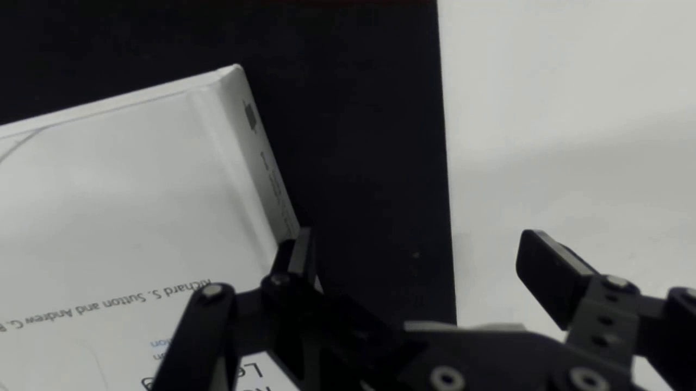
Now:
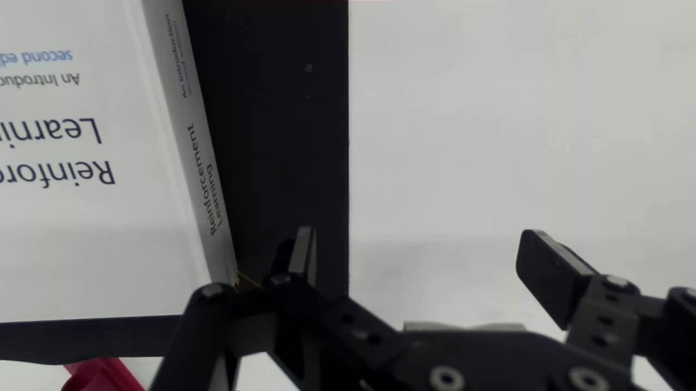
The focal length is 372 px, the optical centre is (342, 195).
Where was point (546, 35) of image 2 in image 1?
[639, 193]
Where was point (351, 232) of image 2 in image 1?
hidden
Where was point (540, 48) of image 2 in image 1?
[634, 203]
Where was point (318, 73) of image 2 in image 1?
[424, 257]
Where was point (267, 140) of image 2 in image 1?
[381, 311]
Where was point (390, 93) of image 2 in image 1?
[491, 259]
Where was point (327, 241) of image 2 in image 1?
hidden
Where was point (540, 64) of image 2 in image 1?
[634, 215]
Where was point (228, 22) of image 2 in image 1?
[340, 237]
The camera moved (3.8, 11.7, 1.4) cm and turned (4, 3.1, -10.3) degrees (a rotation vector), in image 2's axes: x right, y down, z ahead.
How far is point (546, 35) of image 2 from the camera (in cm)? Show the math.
In image 1: (639, 193)
Lens distortion: small
Without the rotation = (639, 193) rotated by (-4, -3.1, 10.3) degrees = (603, 268)
Parallax in y = 268 − 35 = 233 px
Pixels from centre = 268 − 195 = 73 px
Depth = (focal length × move down − pixels from centre × move ahead) ÷ parallax = (372 × 11.7 − 73 × 1.4) ÷ 233 = (4352.4 − 102.2) ÷ 233 = 4250.2 ÷ 233 = 18.2 cm
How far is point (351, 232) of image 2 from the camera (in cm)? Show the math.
In image 1: hidden, so can't triangulate
Depth ≈ 23.0 cm
